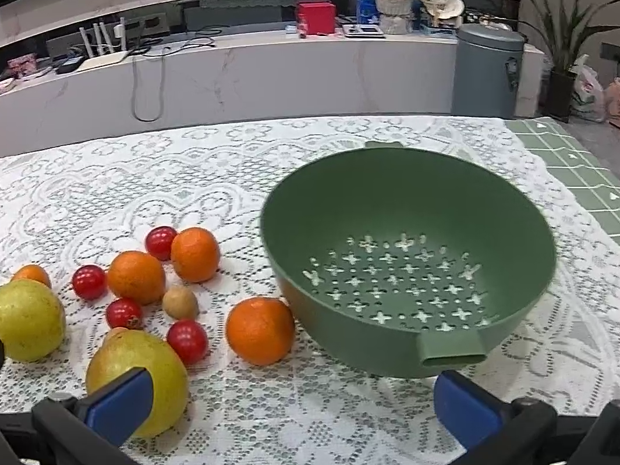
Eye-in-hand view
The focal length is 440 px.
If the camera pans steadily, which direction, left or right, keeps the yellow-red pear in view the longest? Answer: left
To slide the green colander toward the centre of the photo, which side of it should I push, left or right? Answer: right
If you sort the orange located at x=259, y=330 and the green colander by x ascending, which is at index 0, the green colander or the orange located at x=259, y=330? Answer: the orange
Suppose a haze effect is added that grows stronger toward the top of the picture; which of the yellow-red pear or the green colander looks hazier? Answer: the green colander
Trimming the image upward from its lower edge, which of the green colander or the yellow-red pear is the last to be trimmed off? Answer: the green colander
